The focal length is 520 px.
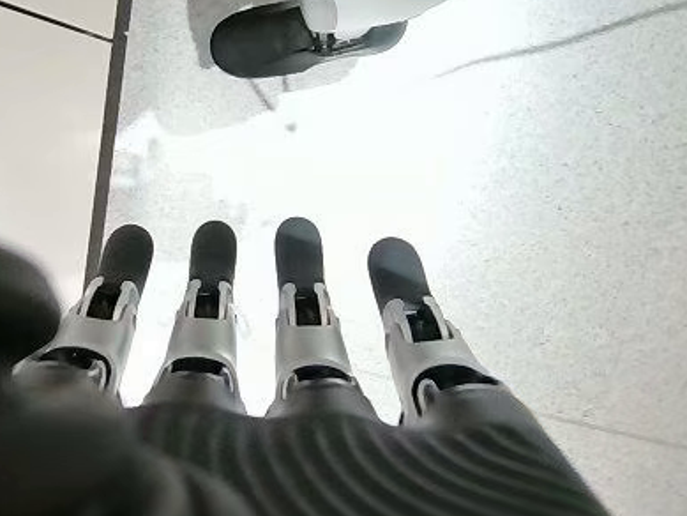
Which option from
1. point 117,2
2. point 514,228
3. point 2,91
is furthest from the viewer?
point 514,228

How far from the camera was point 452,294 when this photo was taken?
59.9 cm

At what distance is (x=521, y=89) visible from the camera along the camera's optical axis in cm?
55.5

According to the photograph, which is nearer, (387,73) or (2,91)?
(2,91)

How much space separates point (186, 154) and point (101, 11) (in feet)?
0.554

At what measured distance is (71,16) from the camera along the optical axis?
347 mm

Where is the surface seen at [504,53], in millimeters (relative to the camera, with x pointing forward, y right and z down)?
(545, 145, -192)

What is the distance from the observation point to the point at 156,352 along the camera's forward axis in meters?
0.552

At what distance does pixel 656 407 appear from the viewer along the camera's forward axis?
63.3cm

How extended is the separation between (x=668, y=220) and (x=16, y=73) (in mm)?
591

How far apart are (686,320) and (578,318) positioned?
96 millimetres

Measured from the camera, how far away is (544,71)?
0.553m

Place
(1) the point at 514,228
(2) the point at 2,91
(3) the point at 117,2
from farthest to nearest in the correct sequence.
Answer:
(1) the point at 514,228 > (3) the point at 117,2 > (2) the point at 2,91

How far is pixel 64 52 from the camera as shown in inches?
13.69

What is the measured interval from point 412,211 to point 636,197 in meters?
0.205

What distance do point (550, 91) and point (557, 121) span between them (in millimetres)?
29

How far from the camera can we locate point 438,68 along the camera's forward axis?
1.776 ft

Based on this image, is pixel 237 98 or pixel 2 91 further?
pixel 237 98

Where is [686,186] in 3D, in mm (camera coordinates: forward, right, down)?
(588, 311, -68)

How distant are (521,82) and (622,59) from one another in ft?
0.284

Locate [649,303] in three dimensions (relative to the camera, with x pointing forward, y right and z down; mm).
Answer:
(613, 291, 43)

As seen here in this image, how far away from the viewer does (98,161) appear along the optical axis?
0.441 metres
